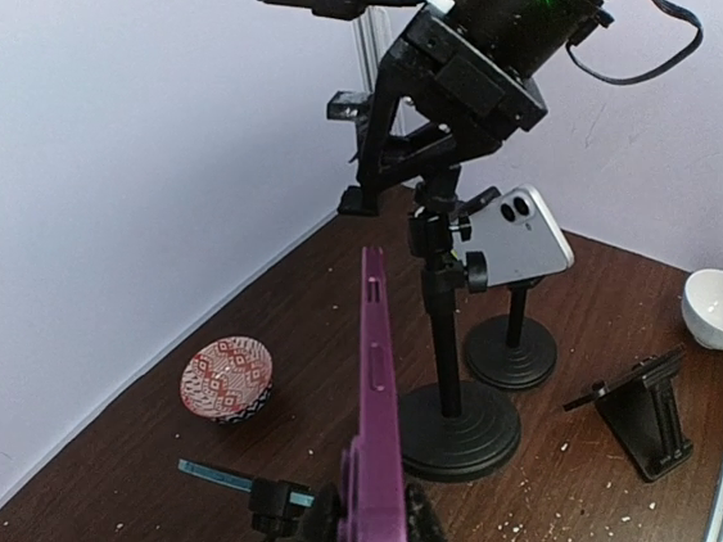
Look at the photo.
Prompt: What is the true 3D distance from the surface at (194, 525) to the surface at (406, 270)?
Response: The Euclidean distance from the surface at (194, 525) to the surface at (406, 270) measures 45.6 centimetres.

Prompt: Give the depth of the surface at (194, 525) relative to the camera.
Response: Along the camera's viewing axis, the surface at (194, 525) is 38.7 centimetres out.

Prompt: Depth of the surface at (495, 199) from the viewer?
Response: From the lens, the surface at (495, 199) is about 32.2 centimetres away.

Prompt: In terms of distance to the camera, which is greater: the surface at (507, 34) or the surface at (624, 171)?
Response: Of the two, the surface at (507, 34) and the surface at (624, 171), the farther is the surface at (624, 171).

